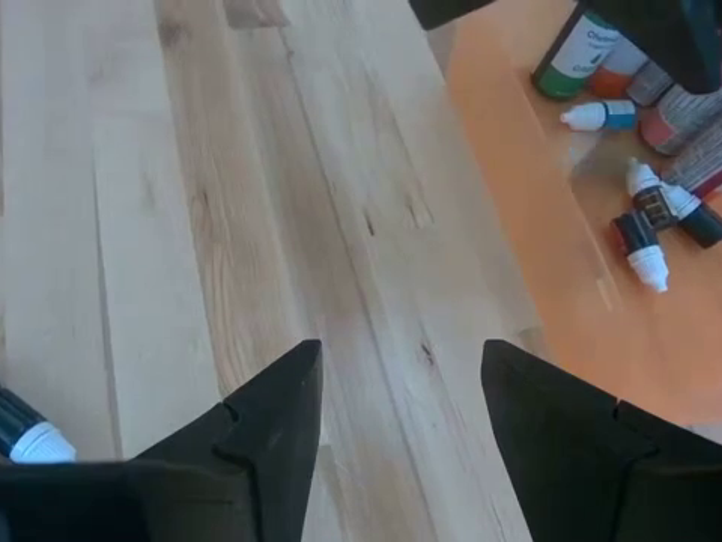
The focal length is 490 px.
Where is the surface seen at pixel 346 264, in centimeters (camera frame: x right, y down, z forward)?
(-0.8, -0.4, 26.0)

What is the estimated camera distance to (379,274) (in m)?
0.261

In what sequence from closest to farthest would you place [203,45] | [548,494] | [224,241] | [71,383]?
[548,494] < [71,383] < [224,241] < [203,45]

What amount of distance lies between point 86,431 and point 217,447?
0.599 feet

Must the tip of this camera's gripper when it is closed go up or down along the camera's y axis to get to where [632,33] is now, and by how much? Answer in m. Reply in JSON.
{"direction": "up", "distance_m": 0.110}

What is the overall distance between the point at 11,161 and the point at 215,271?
4.87 inches

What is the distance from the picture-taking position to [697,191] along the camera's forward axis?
0.298 meters

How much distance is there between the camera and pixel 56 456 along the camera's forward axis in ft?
0.617

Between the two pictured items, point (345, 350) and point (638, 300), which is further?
point (638, 300)

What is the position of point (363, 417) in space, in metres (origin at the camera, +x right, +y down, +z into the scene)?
(0.001, 0.069, 0.229)

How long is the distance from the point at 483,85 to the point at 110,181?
239 millimetres

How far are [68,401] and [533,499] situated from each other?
203 millimetres

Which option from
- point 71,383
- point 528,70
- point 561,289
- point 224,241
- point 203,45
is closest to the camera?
point 71,383

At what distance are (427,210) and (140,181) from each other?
15.8 cm

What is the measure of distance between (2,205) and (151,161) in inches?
2.93

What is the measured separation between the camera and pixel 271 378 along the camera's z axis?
0.084 meters

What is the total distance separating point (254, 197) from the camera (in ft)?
0.877

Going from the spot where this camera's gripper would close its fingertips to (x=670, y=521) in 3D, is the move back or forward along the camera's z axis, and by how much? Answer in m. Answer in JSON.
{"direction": "back", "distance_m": 0.057}

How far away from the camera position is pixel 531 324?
0.263 m

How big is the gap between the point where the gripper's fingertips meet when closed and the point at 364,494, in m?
0.133

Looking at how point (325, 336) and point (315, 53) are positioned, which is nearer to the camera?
point (325, 336)

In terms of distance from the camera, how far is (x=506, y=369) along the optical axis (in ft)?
0.296

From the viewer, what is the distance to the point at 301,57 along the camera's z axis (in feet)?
1.031

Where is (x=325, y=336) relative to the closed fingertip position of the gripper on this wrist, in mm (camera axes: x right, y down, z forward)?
(-27, 13, 133)

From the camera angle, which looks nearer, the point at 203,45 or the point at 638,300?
the point at 638,300

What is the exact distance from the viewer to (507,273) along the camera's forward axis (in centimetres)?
27.4

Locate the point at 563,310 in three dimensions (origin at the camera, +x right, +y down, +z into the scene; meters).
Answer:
(0.111, 0.022, 0.269)
